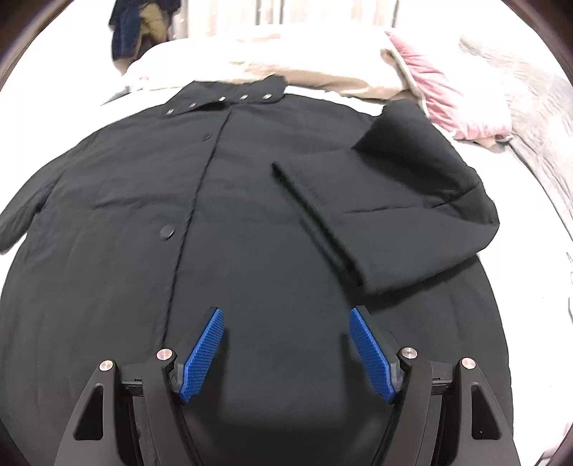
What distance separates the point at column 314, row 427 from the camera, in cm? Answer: The range from the camera to the point at column 314, row 427 is 10.2 cm.
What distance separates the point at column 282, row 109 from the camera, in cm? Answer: The range from the camera to the point at column 282, row 109 is 30.9 cm.
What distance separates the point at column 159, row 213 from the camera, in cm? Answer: The range from the camera to the point at column 159, row 213 is 18.1 cm.
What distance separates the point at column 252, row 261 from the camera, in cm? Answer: The range from the camera to the point at column 252, row 261 is 16.3 cm.
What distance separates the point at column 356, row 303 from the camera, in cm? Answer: The range from the camera to the point at column 356, row 303 is 14.8 cm.
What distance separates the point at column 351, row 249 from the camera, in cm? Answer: The range from the camera to the point at column 351, row 249 is 14.4 cm.
